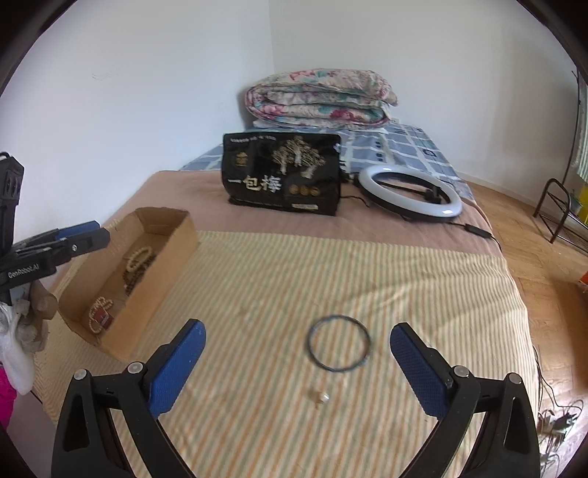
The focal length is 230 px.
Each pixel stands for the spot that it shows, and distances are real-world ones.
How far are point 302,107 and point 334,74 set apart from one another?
240 mm

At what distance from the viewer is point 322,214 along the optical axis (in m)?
0.415

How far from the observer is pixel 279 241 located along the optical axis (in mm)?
360

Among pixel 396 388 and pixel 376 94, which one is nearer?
pixel 396 388

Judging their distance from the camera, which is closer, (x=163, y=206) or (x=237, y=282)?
(x=237, y=282)

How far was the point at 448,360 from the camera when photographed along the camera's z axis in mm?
199

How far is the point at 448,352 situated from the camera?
20.5cm

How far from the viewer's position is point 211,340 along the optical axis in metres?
0.243

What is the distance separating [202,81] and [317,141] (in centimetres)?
76.1

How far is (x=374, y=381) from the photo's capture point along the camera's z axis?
0.199m

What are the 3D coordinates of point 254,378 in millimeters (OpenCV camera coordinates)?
(-43, 129, 211)

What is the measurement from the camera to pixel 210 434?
163mm

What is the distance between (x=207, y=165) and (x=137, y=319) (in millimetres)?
622

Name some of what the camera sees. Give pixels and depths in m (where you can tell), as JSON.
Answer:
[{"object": "black snack bag", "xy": [283, 177], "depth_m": 0.397}, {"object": "small pale ring", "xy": [323, 397]}, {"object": "ring light", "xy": [410, 191]}, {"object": "thin dark ring necklace", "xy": [339, 344]}, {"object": "folded floral quilt", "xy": [320, 97], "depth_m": 0.884}, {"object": "box", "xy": [162, 257], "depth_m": 0.274}]

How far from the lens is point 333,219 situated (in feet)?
1.323

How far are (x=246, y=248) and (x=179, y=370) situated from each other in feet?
0.939

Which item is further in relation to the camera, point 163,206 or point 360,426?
point 163,206

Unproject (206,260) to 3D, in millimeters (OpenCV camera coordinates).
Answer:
(-141, 8, 341)
